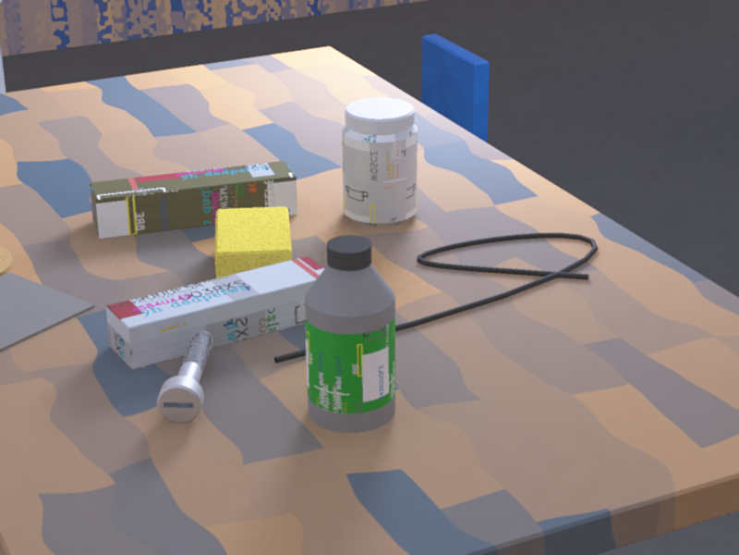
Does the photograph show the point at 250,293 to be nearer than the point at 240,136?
Yes

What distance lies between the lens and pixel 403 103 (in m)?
1.353

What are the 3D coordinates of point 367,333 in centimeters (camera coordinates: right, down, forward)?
(-0.2, 3.7, 100.7)

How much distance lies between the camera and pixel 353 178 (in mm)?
1344

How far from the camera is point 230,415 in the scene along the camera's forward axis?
3.474ft

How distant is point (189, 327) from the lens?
113.3 cm

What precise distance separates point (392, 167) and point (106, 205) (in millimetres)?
251

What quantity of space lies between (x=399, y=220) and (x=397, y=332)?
8.10 inches

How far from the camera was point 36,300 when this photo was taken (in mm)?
1223

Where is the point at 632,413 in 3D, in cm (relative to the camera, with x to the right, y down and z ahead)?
(18.2, 9.4, 105.7)

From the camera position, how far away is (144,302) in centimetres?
114.3

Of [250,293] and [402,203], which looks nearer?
[250,293]

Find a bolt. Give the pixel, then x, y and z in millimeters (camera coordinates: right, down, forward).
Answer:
(185, 388), at (-125, 75, 1037)

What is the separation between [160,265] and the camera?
1.289 metres

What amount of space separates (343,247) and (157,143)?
1.974ft

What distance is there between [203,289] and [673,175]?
2.213m

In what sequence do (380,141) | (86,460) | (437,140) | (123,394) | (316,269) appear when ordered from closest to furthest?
(86,460)
(123,394)
(316,269)
(380,141)
(437,140)

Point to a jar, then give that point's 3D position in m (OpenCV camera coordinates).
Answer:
(380, 162), at (0.009, -0.100, 1.327)

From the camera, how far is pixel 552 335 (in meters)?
1.166
